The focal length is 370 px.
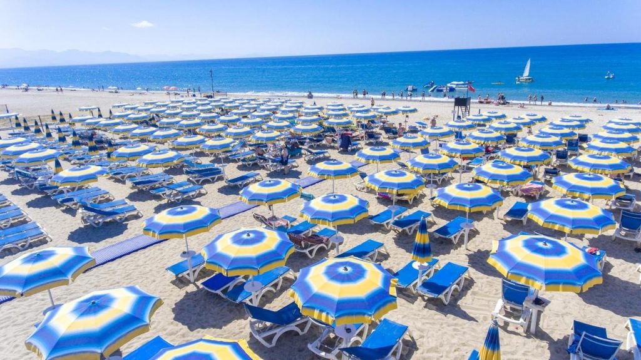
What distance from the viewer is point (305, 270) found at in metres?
6.37

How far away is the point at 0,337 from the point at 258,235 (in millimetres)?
5457

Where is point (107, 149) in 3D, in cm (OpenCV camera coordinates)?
(-1284, -181, 2202)

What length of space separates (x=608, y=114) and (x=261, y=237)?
116 ft

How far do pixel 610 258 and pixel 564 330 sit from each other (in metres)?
3.86

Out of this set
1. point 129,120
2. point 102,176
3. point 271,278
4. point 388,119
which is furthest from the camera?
point 388,119

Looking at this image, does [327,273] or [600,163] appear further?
[600,163]

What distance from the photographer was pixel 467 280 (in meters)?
8.73

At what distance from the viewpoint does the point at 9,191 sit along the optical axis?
15930 millimetres

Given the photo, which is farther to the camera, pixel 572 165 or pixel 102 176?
pixel 102 176

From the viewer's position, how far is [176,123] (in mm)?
23781

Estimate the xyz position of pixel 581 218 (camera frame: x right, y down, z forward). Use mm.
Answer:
(5608, 835, 7863)

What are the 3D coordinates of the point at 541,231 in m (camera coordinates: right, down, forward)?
(6.65, 1.56, 10.99)

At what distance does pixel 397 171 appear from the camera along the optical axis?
10875 mm

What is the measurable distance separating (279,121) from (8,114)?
21.6 meters

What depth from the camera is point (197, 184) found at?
16.0m

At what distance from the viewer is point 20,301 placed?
27.5 feet

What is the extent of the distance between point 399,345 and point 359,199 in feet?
12.3

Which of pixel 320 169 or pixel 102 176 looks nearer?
pixel 320 169

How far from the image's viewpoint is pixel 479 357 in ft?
17.4

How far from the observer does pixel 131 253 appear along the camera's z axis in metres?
10.3

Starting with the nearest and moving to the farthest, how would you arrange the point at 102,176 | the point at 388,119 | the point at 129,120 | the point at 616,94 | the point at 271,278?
the point at 271,278, the point at 102,176, the point at 129,120, the point at 388,119, the point at 616,94

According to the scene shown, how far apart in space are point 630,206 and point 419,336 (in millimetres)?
9999
